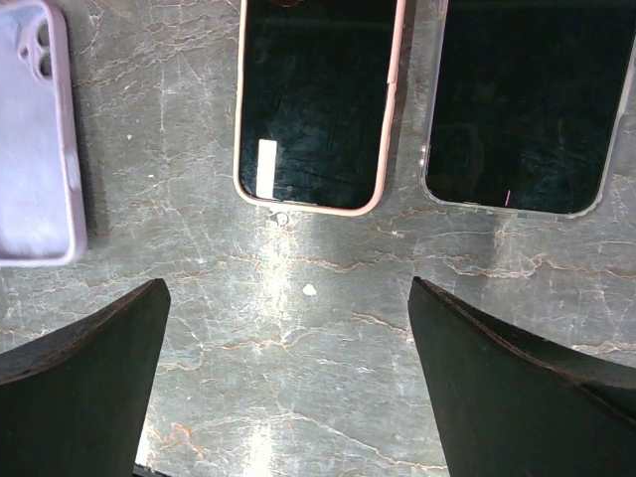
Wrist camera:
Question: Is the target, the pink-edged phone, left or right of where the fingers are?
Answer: Right.

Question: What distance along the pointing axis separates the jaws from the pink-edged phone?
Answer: 9.7 cm.

